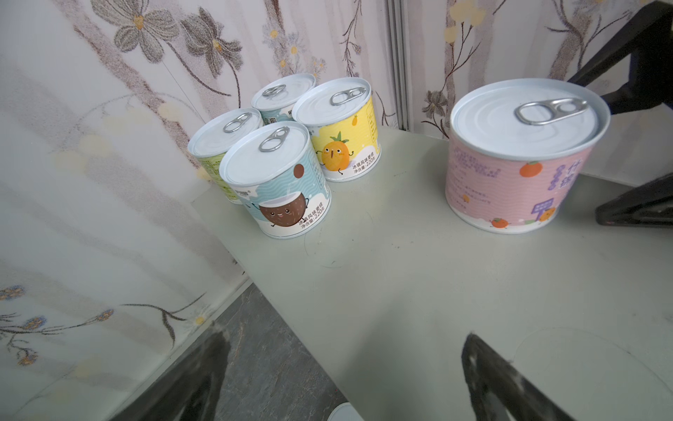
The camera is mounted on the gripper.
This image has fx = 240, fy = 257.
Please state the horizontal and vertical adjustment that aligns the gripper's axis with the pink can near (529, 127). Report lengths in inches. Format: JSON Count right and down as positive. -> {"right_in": 4.1, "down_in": -2.6}
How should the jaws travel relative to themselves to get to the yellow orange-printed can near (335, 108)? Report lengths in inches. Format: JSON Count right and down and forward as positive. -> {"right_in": -0.2, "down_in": -2.7, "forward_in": 6.2}
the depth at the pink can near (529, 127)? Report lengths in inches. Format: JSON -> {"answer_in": 5.1}
